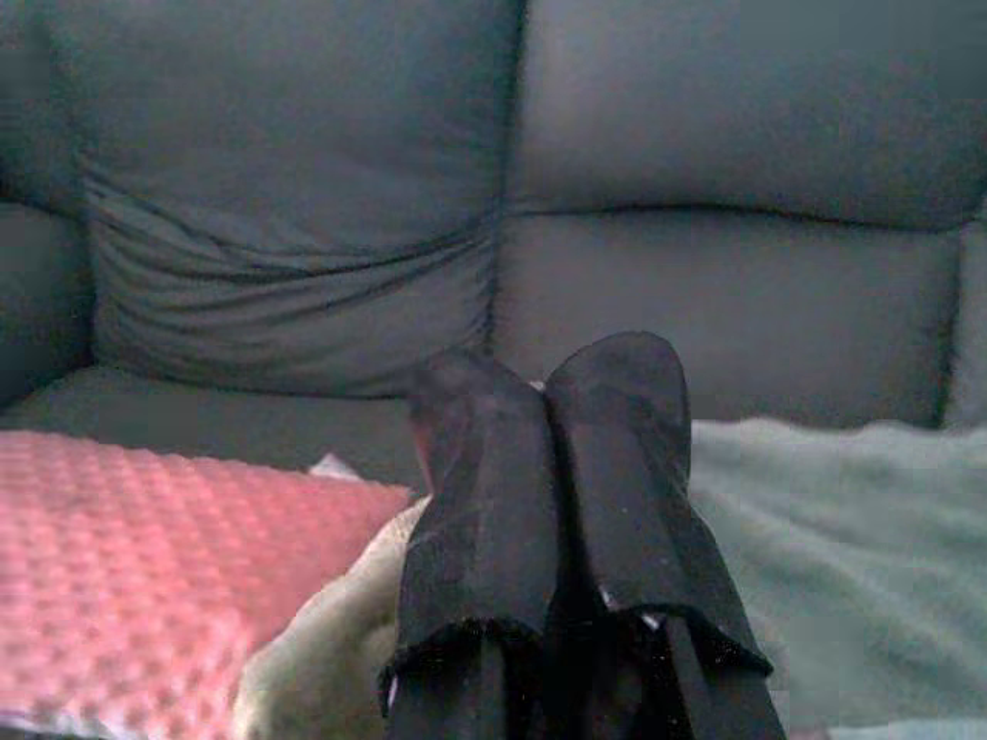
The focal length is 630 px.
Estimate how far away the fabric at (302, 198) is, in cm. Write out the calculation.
Actual size ~ 47.1 cm
Edges: (87, 198), (500, 198)
Apparent size = 500 - 87 = 413 px
Depth = focal length * actual size / apparent size = 630 * 47.1 / 413 = 71.8 cm
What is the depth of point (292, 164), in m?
0.66
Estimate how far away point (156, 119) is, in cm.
64.7
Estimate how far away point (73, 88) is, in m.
0.66
